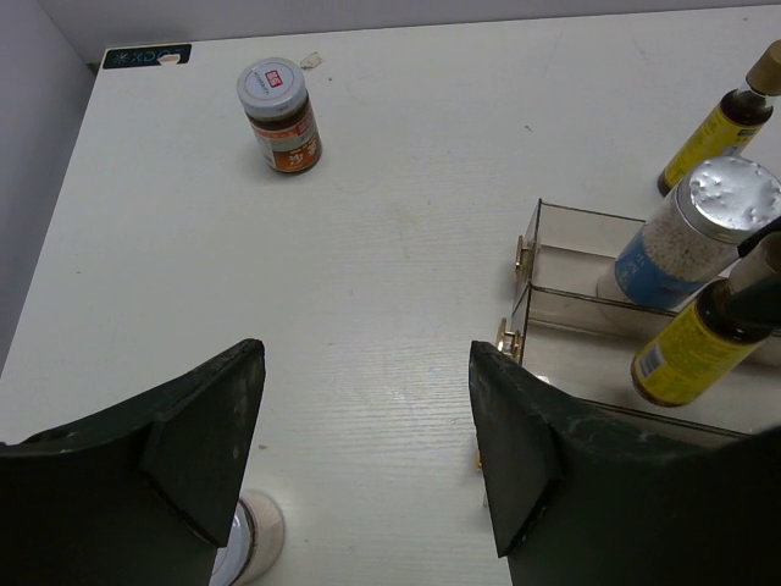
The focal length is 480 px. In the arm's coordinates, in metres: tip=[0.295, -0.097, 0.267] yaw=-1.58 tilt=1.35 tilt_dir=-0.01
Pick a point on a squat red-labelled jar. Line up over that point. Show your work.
Squat red-labelled jar: pixel (272, 90)
Where the gripper would land: (385, 462)
Gap right in the picture ≈ -0.097 m
Gap up in the picture ≈ 0.300 m
Picture right, in the arm's axes = (cos(yaw), sin(yaw)) = (cos(-1.58), sin(-1.58)) = (-0.009, -1.000)
Picture up, in the arm's axes = (-sin(yaw), cos(yaw)) = (1.000, -0.009)
Move = gap right × picture right + gap up × picture up = -0.097 × (-0.009, -1.000) + 0.300 × (1.000, -0.009) = (0.301, 0.094) m
New position = tip + move = (0.295, -0.097) + (0.301, 0.094) = (0.596, -0.003) m
Length of the move = √(0.301² + 0.094²) = 0.315 m
Lined up to begin with (within 0.02 m)? 0.315 ≥ 0.02, so no
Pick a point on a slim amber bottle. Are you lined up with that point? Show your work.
Slim amber bottle: pixel (741, 112)
Where the gripper would land: (385, 462)
Gap right in the picture ≈ 0.276 m
Gap up in the picture ≈ 0.236 m
Picture right, in the arm's axes = (cos(yaw), sin(yaw)) = (cos(-1.58), sin(-1.58)) = (-0.009, -1.000)
Picture up, in the arm's axes = (-sin(yaw), cos(yaw)) = (1.000, -0.009)
Move = gap right × picture right + gap up × picture up = 0.276 × (-0.009, -1.000) + 0.236 × (1.000, -0.009) = (0.234, -0.278) m
New position = tip + move = (0.295, -0.097) + (0.234, -0.278) = (0.529, -0.375) m
Length of the move = √(0.234² + (-0.278)²) = 0.363 m
Lined up (within 0.02 m)? 0.363 ≥ 0.02, so no
